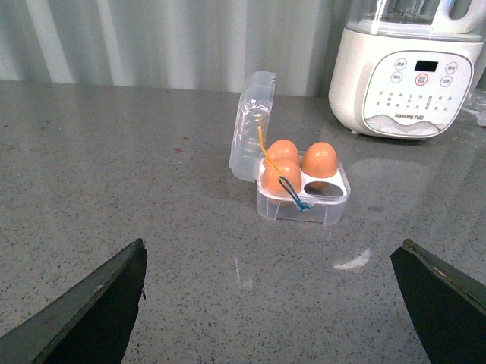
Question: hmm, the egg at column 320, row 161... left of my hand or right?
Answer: I'd say right.

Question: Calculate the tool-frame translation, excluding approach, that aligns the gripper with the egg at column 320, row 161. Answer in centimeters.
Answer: Aligning the claw with the egg at column 320, row 161 in the tool frame takes 7.9 centimeters to the right and 7.7 centimeters down.

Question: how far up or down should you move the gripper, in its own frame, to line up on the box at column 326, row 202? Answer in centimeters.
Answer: In the gripper frame, the vertical correction needed to align with the box at column 326, row 202 is 9.9 centimeters down.

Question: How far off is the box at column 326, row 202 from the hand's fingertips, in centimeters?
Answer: The fingertips are 22.1 centimeters from the box at column 326, row 202.

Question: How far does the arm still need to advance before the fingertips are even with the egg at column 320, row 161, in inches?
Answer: 9.2 inches ahead.

